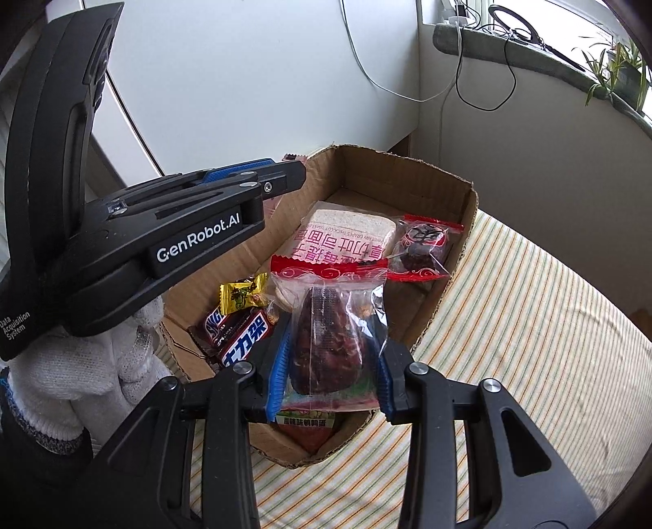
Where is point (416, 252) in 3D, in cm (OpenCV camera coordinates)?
(6.1, -0.3, 16.6)

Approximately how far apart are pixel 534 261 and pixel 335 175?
0.252 m

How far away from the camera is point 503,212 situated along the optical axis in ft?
1.879

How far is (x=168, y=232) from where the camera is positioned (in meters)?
0.055

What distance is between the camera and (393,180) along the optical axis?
0.252m

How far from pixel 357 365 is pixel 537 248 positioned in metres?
0.266

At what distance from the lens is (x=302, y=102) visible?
0.321 m

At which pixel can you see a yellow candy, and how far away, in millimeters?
(241, 297), 197 millimeters

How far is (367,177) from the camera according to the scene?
27.2 cm

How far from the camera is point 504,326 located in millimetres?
177

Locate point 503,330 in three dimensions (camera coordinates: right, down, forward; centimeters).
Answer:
(15.6, 6.6, 17.5)

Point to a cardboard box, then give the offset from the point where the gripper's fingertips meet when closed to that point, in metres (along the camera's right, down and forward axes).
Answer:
(408, 171), offset (0.080, -0.123, 0.104)

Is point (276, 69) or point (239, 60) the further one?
point (276, 69)

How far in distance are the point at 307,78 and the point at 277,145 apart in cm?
11.3

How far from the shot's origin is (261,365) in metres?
0.080

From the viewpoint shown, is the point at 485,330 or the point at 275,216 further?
the point at 275,216

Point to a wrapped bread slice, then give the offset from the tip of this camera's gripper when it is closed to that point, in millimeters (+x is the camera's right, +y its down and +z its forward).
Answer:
(346, 236), offset (15, -53, 73)

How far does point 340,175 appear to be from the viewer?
29.1cm

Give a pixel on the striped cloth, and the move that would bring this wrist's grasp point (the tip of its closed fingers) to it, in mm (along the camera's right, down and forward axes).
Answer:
(530,346), offset (181, 44, 31)

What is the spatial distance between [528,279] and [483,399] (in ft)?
0.689

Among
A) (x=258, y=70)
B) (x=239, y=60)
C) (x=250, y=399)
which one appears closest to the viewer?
(x=250, y=399)
